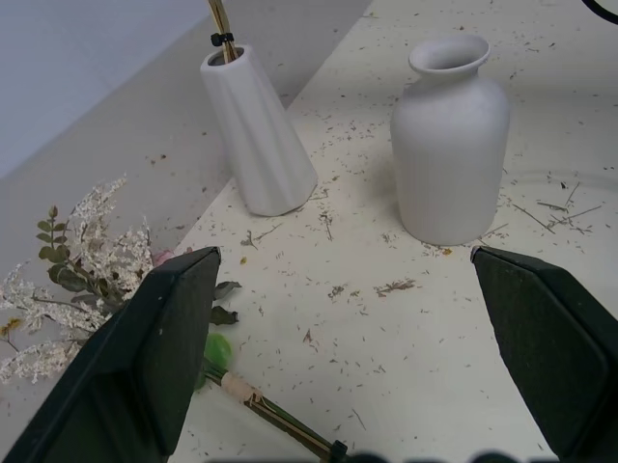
What width must the gripper clear to close on the tall slim vase at pixel (273, 171)? Tell me briefly.
=> I'd say 5.5 cm.
how long is the tall slim vase at pixel (273, 171) actually, not in the image
Tell me briefly.
=> close to 14.1 cm
distance from camera to the tall slim vase at pixel (273, 171)? Tell me briefly.
=> Its depth is about 32.2 cm.
